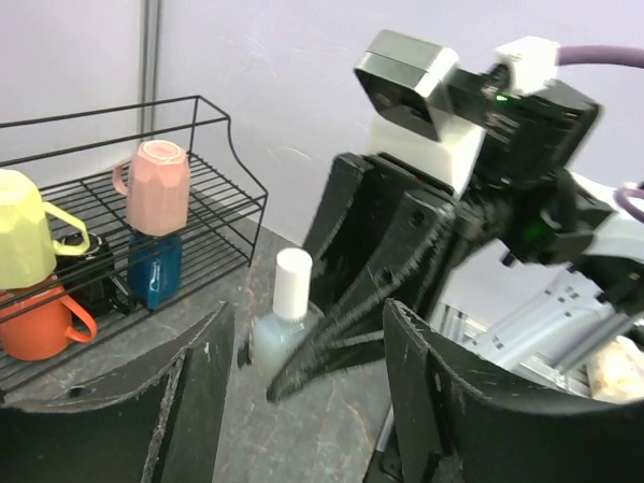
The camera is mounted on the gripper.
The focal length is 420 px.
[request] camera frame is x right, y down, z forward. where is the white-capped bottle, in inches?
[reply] [-0.7, 1.4, 7.9]
